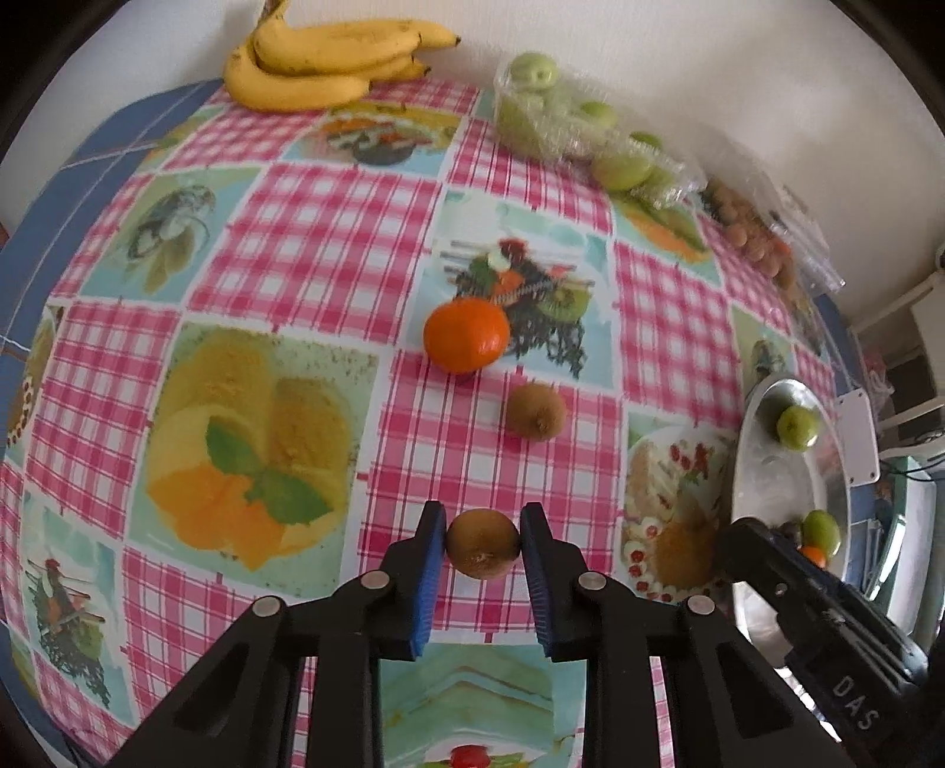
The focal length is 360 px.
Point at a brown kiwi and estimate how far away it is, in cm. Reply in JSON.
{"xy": [484, 545], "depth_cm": 11.3}
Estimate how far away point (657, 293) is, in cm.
22.3
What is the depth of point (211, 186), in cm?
16.1
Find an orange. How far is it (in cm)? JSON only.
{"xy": [467, 334], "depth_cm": 14.4}
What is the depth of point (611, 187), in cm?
24.0
